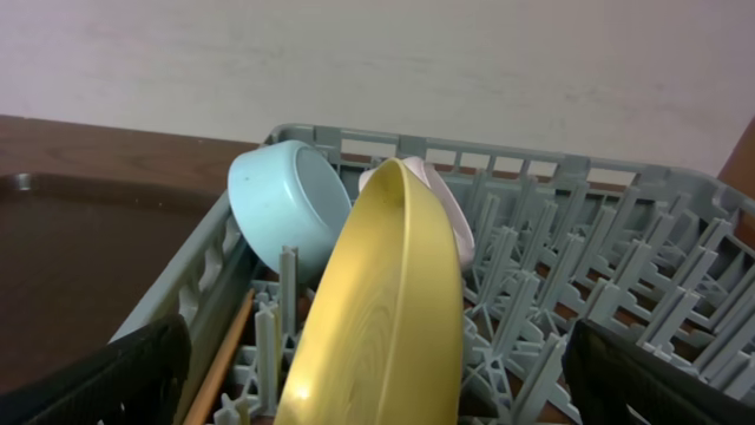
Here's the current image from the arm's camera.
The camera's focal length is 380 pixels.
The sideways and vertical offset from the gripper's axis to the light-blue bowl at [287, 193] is 6.2cm left and 2.9cm down.
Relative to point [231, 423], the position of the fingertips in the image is higher.
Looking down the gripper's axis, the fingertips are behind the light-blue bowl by 17.8cm.
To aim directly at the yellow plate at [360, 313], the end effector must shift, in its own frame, down.
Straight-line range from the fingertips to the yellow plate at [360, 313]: 10.9cm.
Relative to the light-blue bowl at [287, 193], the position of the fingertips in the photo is lower.
